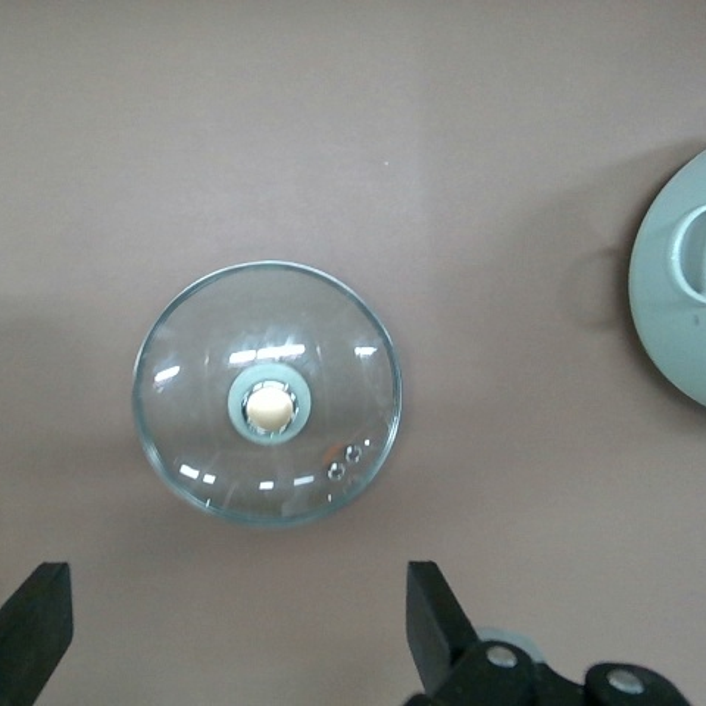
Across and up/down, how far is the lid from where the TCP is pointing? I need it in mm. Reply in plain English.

The offset is 2 millimeters right and 3 millimeters up.

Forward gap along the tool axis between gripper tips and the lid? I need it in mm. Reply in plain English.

Still 295 millimeters.

